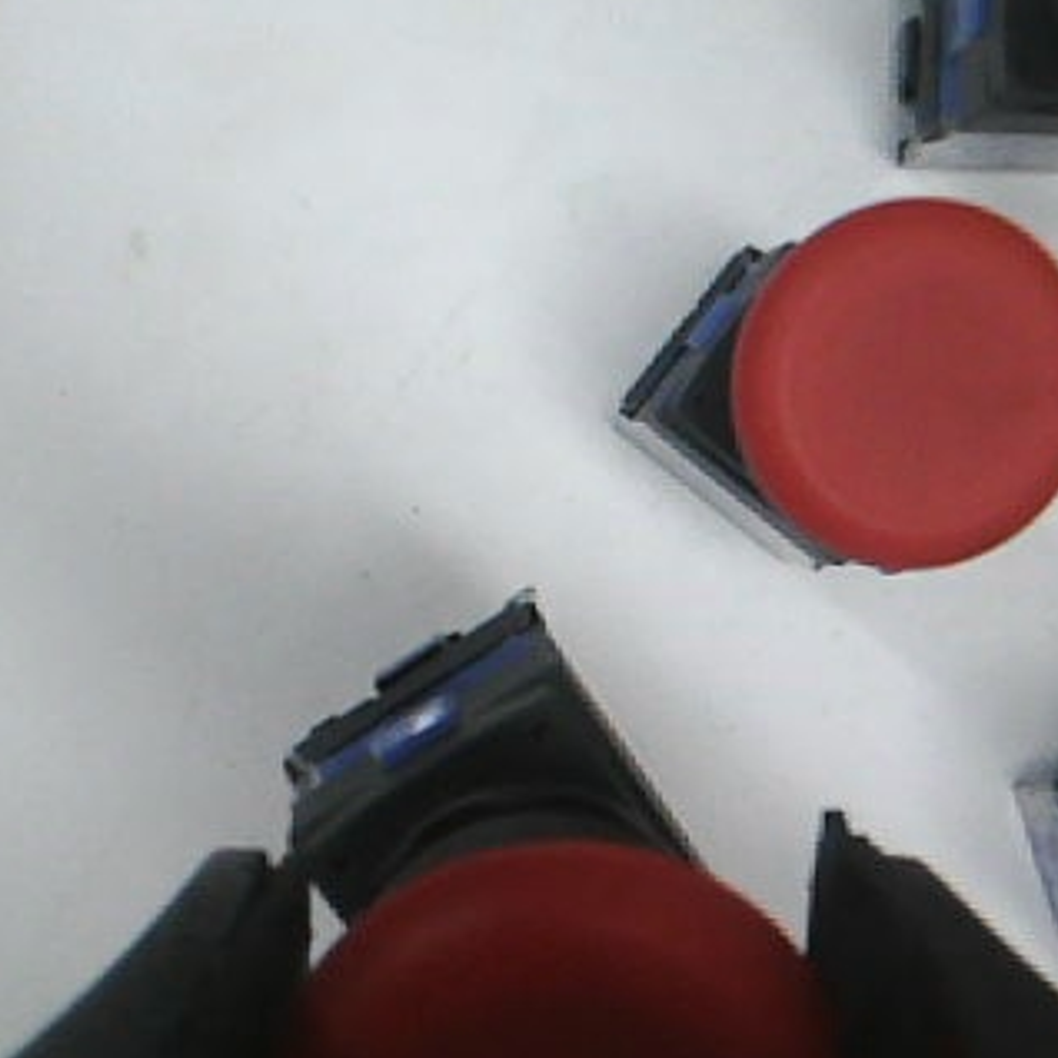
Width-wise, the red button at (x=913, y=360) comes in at 4 cm.
